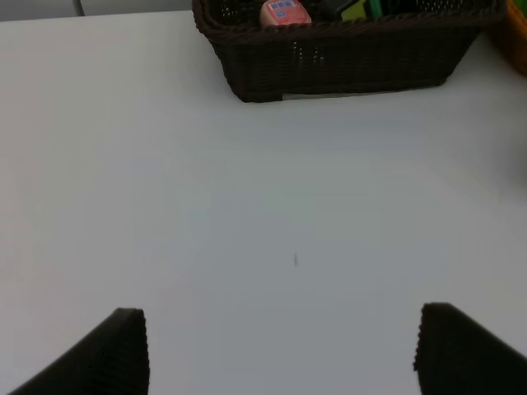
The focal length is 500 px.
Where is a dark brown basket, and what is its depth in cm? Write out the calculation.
Pixel: (346, 62)
Endpoints: (214, 51), (466, 51)
Apparent size = 466 − 214 = 252 px
Real size ≈ 25.5 cm
Distance = focal length × real size ÷ apparent size = 500 × 25.5 ÷ 252 = 50.6 cm
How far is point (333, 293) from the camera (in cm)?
41.3
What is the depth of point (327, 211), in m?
0.46
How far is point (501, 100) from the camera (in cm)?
54.6
